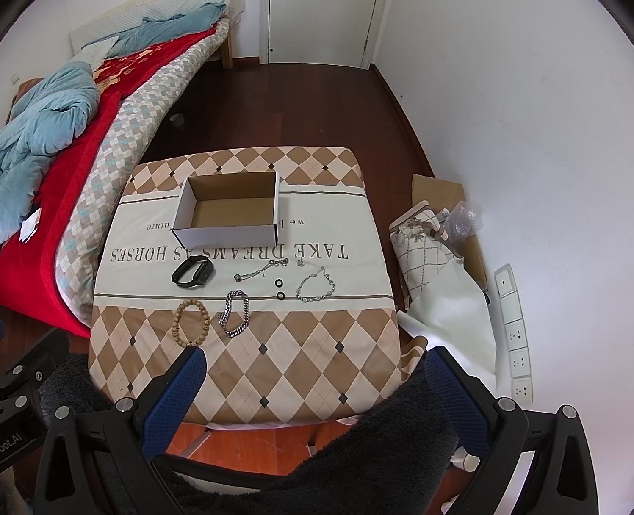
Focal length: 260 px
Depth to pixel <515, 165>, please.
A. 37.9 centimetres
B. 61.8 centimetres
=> B. 61.8 centimetres
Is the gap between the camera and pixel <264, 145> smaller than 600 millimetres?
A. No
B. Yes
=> A. No
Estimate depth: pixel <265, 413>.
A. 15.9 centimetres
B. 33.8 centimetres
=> B. 33.8 centimetres
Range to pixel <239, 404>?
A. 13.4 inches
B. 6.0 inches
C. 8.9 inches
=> A. 13.4 inches
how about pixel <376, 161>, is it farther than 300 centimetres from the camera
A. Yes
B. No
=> B. No
